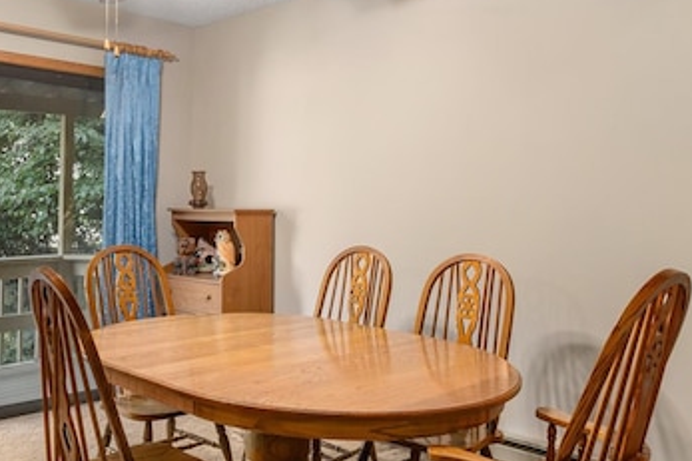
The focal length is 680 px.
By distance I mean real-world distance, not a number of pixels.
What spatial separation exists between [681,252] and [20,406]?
11.0ft

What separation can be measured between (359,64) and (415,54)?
0.36m

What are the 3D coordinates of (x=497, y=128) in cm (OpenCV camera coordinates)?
(66, -46, 307)

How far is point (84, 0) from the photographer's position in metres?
3.84

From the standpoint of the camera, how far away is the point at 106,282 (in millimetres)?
2902

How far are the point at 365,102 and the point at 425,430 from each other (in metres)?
2.26

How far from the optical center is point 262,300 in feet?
12.9

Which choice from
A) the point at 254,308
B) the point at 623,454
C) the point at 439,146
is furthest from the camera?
the point at 254,308

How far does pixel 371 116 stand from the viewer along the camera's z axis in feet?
11.6

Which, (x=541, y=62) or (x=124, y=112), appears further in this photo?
(x=124, y=112)

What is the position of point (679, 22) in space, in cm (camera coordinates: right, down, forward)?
(121, -76, 259)

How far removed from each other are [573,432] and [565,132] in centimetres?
171

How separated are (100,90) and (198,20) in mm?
803

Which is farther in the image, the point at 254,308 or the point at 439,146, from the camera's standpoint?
the point at 254,308

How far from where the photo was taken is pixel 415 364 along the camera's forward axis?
206 centimetres

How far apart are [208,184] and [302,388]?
113 inches

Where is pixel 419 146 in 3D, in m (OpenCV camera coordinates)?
(0.35, -0.41, 3.34)

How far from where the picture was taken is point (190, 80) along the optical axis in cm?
445

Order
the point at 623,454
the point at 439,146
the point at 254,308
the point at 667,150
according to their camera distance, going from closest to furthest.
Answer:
the point at 623,454 < the point at 667,150 < the point at 439,146 < the point at 254,308

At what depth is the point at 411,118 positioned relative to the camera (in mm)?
3366

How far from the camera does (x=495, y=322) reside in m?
2.75

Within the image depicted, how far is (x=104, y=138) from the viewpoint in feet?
13.1

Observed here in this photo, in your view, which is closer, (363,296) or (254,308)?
(363,296)
